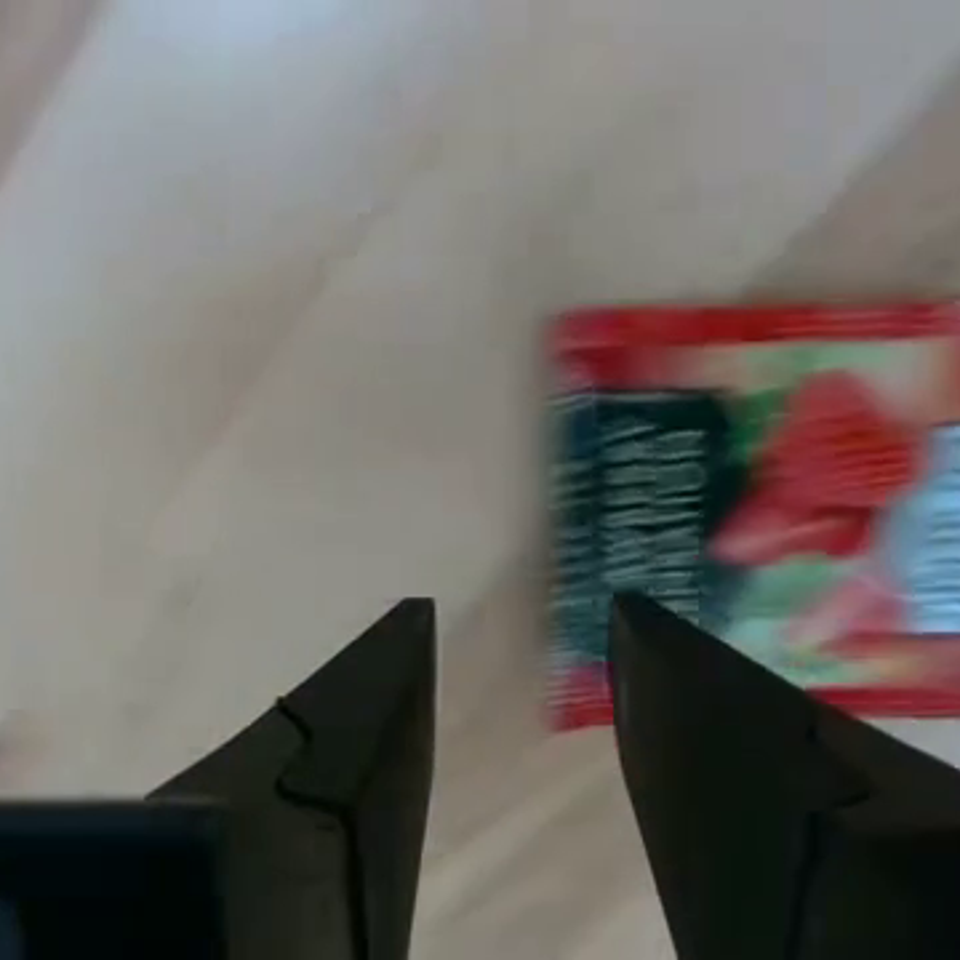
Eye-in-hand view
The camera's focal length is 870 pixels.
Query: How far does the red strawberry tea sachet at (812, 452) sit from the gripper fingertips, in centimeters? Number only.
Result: 5
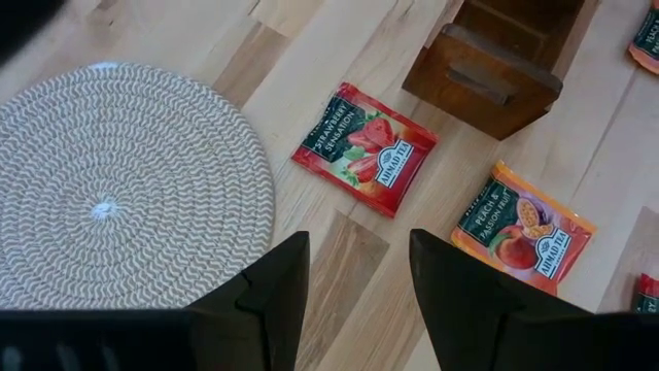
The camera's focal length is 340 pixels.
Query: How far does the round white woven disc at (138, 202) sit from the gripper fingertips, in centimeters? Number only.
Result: 16
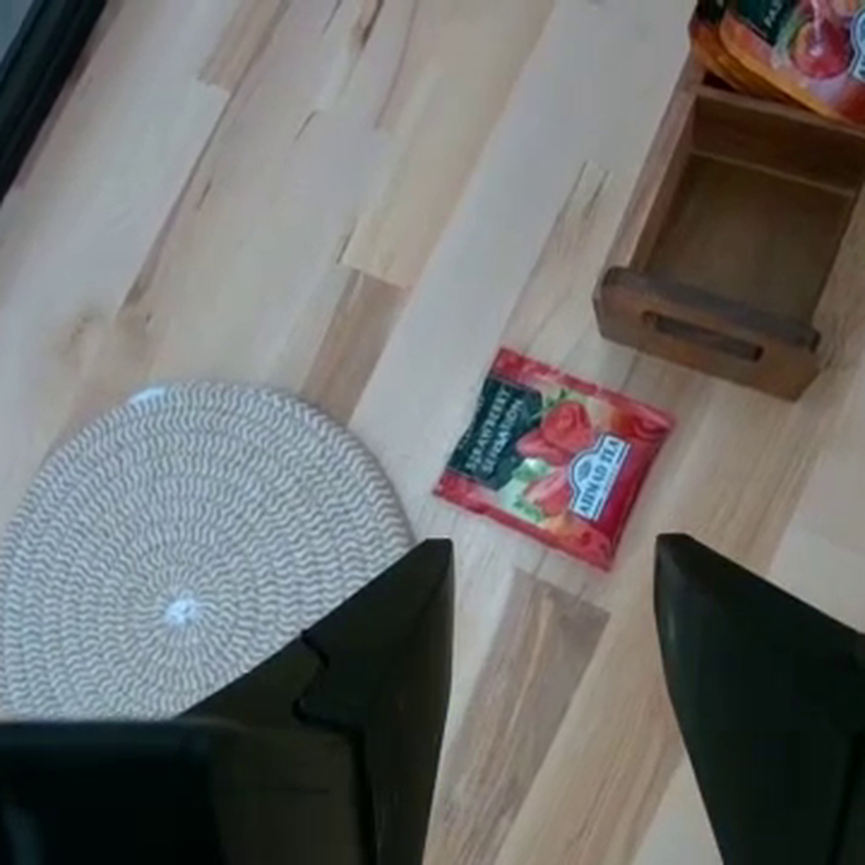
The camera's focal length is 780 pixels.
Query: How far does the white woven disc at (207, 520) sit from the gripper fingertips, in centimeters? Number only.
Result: 25
